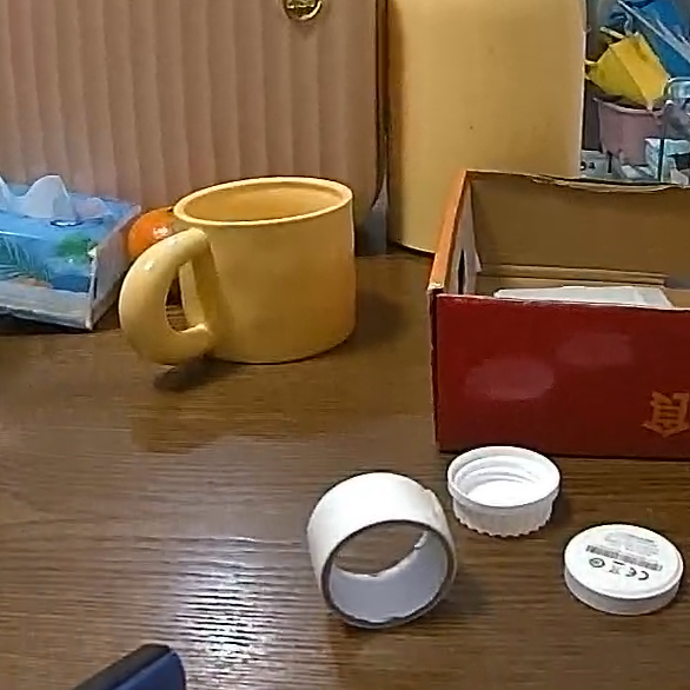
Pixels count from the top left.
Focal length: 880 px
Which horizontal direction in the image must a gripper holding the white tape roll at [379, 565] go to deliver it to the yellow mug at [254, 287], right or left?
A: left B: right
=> A: left
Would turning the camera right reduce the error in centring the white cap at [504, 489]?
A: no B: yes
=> B: yes
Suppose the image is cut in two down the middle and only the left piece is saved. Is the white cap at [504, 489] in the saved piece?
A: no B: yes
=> A: no
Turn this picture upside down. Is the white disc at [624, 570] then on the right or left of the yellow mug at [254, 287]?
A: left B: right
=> A: left
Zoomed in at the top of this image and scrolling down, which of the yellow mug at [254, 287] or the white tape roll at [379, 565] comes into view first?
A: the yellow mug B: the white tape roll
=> A: the yellow mug
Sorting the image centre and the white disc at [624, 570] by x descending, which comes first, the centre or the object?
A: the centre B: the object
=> B: the object
